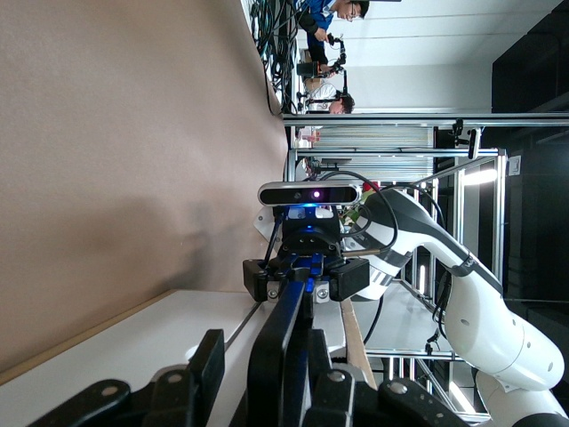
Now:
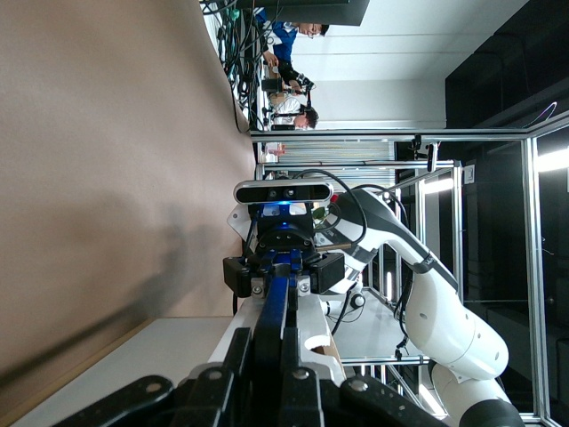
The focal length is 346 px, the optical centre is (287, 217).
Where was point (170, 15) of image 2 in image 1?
out of view
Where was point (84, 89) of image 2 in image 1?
[108, 52]
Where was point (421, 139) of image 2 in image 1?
[463, 124]
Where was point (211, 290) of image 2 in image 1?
[237, 270]
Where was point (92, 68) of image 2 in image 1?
[117, 32]
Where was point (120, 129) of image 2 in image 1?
[146, 97]
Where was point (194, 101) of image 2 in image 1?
[224, 78]
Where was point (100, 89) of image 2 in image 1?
[125, 54]
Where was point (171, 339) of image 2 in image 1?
[190, 310]
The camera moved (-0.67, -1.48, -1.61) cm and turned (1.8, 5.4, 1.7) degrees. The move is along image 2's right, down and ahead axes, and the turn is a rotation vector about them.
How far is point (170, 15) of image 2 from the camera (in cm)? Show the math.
Match in image 1: out of view, so can't triangulate
Depth ~ 49.6 cm
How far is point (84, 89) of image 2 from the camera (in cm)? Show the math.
Match in image 1: (108, 52)
Lens distortion: small
With the camera's turn undone = (108, 52) rotated by (-1.8, -5.4, -1.7) degrees = (62, 62)
Disparity in y = 62 - 89 = -27 px
Pixels from centre = 62 - 217 = -155 px
Depth = (focal length * move down - pixels from centre * move ahead) / disparity = (346 * (-1.48) - (-155) * (-1.61)) / (-27) = (-512.08 - 249.55) / (-27) = -761.63 / (-27) = 28.2 cm
